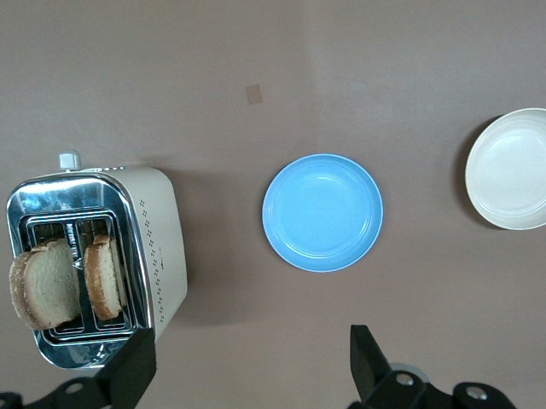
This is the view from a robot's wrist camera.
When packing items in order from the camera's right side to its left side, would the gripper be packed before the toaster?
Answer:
yes
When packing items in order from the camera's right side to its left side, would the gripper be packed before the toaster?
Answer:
yes
